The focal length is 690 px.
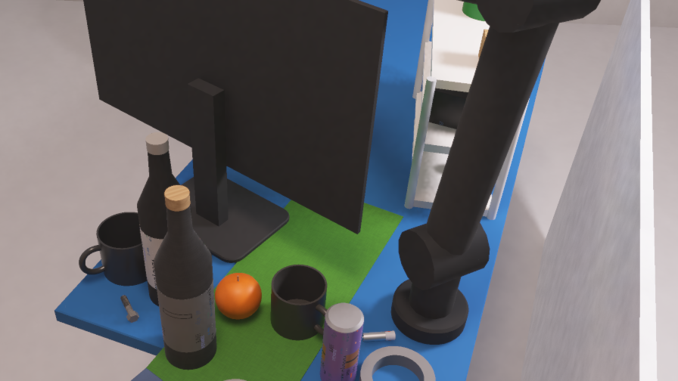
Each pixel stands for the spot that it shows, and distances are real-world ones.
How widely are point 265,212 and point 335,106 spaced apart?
0.372m

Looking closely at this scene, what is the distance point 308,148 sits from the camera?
104.3cm

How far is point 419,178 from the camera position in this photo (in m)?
1.390

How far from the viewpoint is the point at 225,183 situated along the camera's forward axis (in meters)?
1.201

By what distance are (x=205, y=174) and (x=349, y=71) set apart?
14.99 inches

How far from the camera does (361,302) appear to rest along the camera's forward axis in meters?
1.140

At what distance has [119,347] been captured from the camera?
6.897 feet

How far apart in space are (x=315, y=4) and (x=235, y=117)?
27.6 cm

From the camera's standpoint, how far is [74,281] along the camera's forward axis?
2295 mm

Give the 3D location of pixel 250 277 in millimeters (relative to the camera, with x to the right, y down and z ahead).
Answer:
(-138, 135, 1079)

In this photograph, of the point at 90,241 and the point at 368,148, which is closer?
the point at 368,148

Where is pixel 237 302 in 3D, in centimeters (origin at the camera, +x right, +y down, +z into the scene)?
(-15.4, 17.0, 104.8)

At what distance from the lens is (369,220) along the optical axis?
1299 mm

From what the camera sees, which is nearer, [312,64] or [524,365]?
[312,64]

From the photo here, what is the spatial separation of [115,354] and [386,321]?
125.4 centimetres

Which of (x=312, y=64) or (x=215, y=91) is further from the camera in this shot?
(x=215, y=91)

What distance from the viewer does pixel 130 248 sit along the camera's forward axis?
1082 millimetres
